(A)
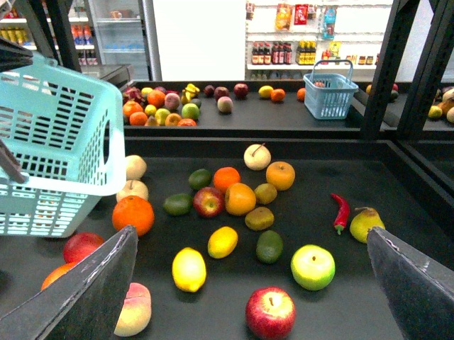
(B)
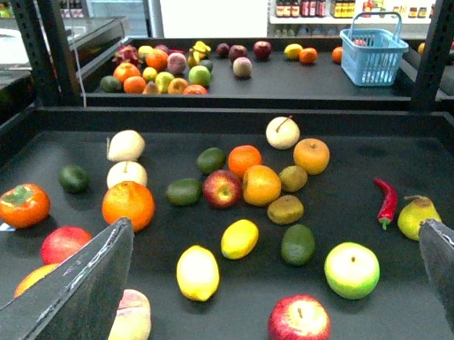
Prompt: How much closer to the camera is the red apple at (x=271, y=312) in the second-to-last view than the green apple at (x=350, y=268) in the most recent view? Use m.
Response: 0.090 m.

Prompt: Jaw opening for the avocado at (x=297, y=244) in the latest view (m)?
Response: ~0.057 m.

